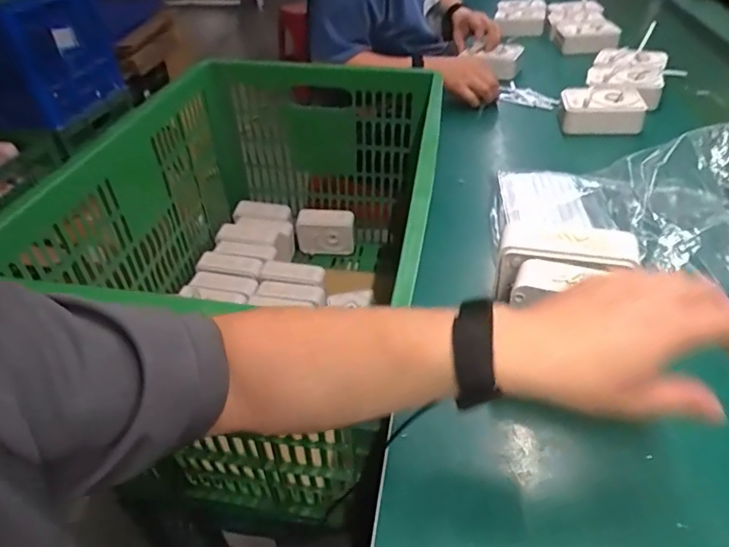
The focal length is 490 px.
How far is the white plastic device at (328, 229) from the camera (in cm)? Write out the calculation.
Edges: (295, 232), (354, 232)
Real span: about 13.3 cm
Span in pixels = 354 - 295 = 59 px
Distance = focal length * real span / span in pixels = 490 * 13.3 / 59 = 110.5 cm
